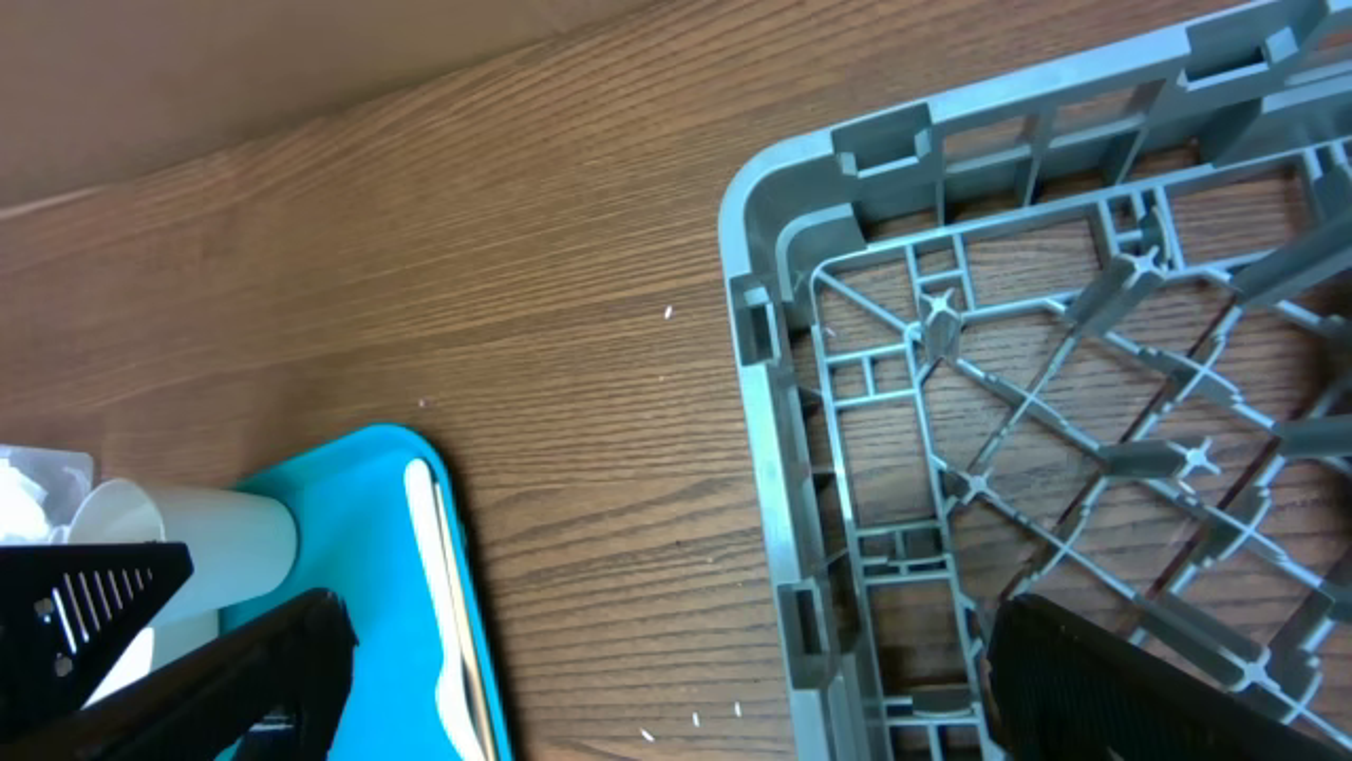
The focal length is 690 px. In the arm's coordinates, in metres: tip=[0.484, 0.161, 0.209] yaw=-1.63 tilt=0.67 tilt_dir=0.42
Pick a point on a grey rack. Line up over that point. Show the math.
Grey rack: pixel (1228, 83)
Going straight down, the gripper lands at: (807, 551)
Error right in the image ≈ 0.119 m
Error up in the image ≈ 0.130 m
Image right, in the arm's axes = (cos(yaw), sin(yaw)) = (cos(-1.63), sin(-1.63)) = (-0.059, -0.998)
Image up, in the arm's axes = (-sin(yaw), cos(yaw)) = (0.998, -0.059)
Move = error right * image right + error up * image up = 0.119 * (-0.059, -0.998) + 0.130 * (0.998, -0.059) = (0.123, -0.126) m
Target = tip + move = (0.484, 0.161) + (0.123, -0.126) = (0.607, 0.035) m
Length of the move = sqrt(0.123^2 + (-0.126)^2) = 0.176 m
Lined up already (within 0.02 m)? 0.176 >= 0.02, so no
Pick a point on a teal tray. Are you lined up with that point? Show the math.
Teal tray: pixel (341, 485)
Going straight down, the gripper lands at: (807, 551)
Error right in the image ≈ -0.284 m
Error up in the image ≈ 0.017 m
Image right, in the arm's axes = (cos(yaw), sin(yaw)) = (cos(-1.63), sin(-1.63)) = (-0.059, -0.998)
Image up, in the arm's axes = (-sin(yaw), cos(yaw)) = (0.998, -0.059)
Move = error right * image right + error up * image up = -0.284 * (-0.059, -0.998) + 0.017 * (0.998, -0.059) = (0.034, 0.282) m
Target = tip + move = (0.484, 0.161) + (0.034, 0.282) = (0.518, 0.443) m
Length of the move = sqrt(0.034^2 + 0.282^2) = 0.284 m
Lined up (within 0.02 m)? 0.284 >= 0.02, so no
